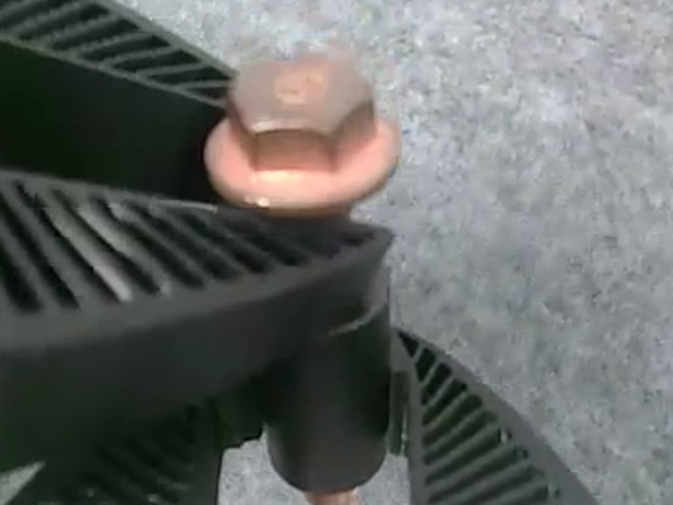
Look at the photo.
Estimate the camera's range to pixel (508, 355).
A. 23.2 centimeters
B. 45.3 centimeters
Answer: A.
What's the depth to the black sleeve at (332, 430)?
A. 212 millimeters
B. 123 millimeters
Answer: B.
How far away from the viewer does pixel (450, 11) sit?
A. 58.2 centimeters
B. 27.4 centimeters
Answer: B.
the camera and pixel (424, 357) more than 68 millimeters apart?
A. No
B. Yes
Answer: B.
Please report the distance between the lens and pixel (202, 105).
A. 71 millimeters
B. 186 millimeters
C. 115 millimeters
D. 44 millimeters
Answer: C.
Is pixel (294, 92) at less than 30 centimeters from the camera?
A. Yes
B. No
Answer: A.
